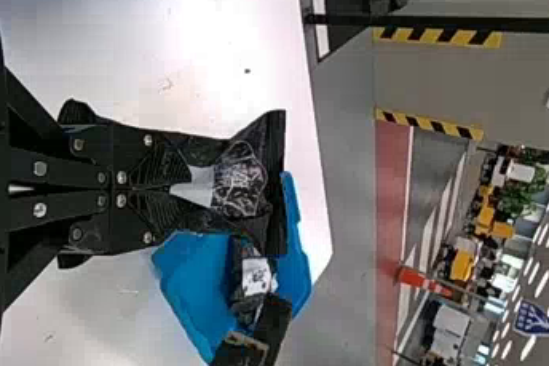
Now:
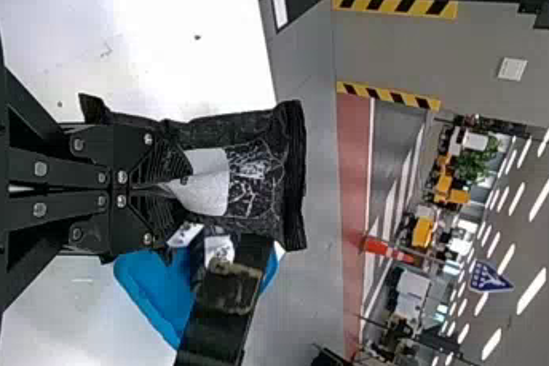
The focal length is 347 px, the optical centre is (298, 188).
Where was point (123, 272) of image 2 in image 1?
[168, 287]
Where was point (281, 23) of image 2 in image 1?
[323, 52]
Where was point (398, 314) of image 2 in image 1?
[434, 351]
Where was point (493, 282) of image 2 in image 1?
[542, 325]
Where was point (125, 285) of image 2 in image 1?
[169, 298]
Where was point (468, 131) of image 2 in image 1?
[513, 162]
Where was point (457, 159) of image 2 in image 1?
[500, 190]
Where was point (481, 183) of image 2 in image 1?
[527, 216]
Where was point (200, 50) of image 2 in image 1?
[250, 82]
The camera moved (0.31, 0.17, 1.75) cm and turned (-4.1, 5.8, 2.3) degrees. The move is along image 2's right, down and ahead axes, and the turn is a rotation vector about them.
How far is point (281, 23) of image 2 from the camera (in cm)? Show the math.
In image 1: (323, 52)
Lens distortion: small
Without the rotation = (323, 52) rotated by (4.1, -5.8, -2.3) degrees = (282, 22)
Shift in x = 282 - 281 = 1 px, too small to triangulate
Depth by eye ≈ 187.9 cm
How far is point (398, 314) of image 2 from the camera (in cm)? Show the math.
In image 1: (434, 351)
Lens distortion: small
Without the rotation = (434, 351) rotated by (4.1, -5.8, -2.3) degrees = (397, 312)
Shift in y = 312 - 314 = -2 px, too small to triangulate
Depth by eye ≈ 772.4 cm
